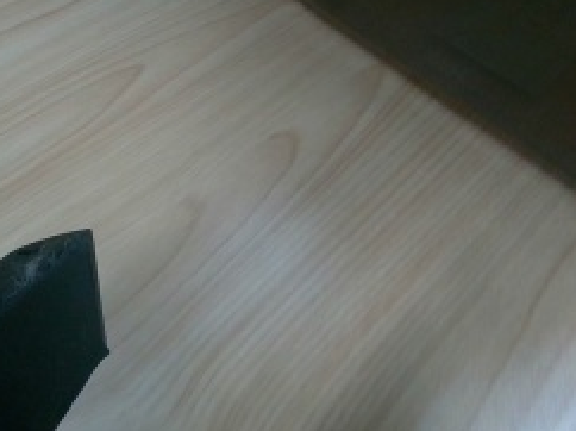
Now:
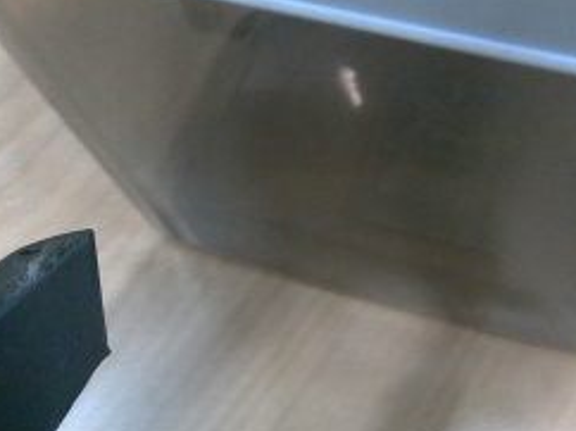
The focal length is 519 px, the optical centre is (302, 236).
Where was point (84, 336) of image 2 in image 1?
on the gripper
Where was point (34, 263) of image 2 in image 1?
on the gripper
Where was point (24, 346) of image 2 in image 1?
on the gripper
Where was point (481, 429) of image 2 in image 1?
out of view
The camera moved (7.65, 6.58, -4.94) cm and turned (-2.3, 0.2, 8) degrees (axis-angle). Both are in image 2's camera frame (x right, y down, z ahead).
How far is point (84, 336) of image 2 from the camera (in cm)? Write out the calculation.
Same point in image 1: it moves with the camera, so can't triangulate
Depth ≈ 8.1 cm
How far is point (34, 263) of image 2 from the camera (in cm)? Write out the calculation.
Same point in image 1: it moves with the camera, so can't triangulate
Depth ≈ 7.4 cm
